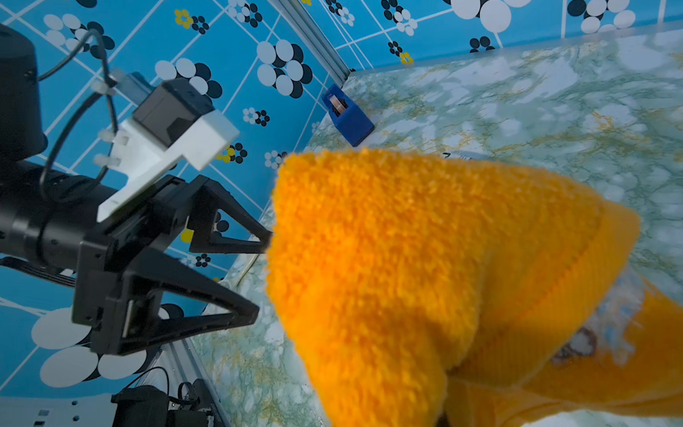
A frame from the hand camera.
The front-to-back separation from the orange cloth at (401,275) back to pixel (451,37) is 51 centimeters.
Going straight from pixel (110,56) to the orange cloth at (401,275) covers 75 centimeters.
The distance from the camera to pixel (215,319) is 22 centimeters.
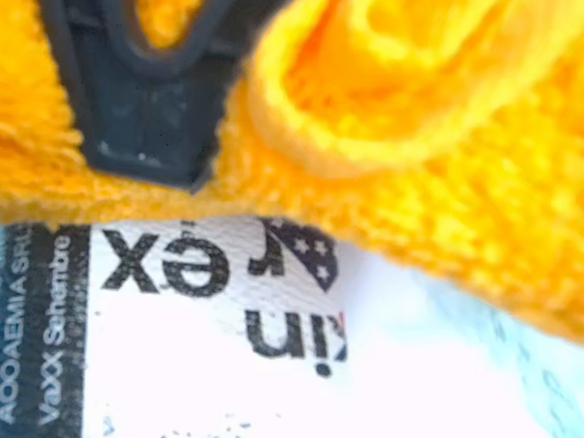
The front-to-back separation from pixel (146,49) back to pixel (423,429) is 7 centimeters.
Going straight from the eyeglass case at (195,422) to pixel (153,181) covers 3 centimeters.
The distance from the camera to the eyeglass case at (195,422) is 7 centimeters.
